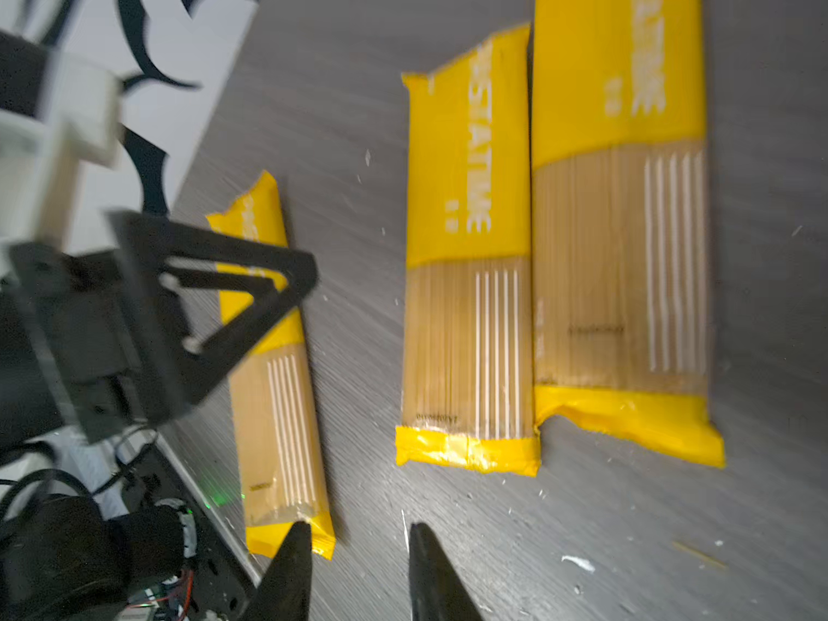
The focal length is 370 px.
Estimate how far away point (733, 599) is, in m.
0.179
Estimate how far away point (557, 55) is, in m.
0.232
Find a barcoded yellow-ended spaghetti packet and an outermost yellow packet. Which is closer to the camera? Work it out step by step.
Barcoded yellow-ended spaghetti packet: pixel (466, 426), depth ≈ 22.5 cm
Outermost yellow packet: pixel (622, 290), depth ≈ 19.8 cm
Comparison: 19.8 < 22.5
Closer to the camera: outermost yellow packet
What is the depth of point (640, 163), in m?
0.201
